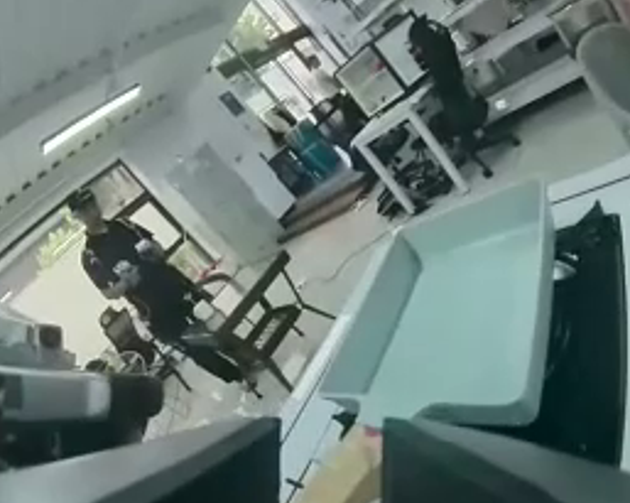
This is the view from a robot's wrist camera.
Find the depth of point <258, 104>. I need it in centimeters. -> Maybe 509.5 centimeters.
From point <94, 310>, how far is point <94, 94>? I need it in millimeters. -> Just about 2686 millimeters.
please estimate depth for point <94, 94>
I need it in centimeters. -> That's 328.0 centimeters.
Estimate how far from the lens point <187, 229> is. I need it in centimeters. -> About 510.8 centimeters.
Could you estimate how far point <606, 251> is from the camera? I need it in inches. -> Approximately 9.5 inches.
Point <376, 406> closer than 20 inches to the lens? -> yes
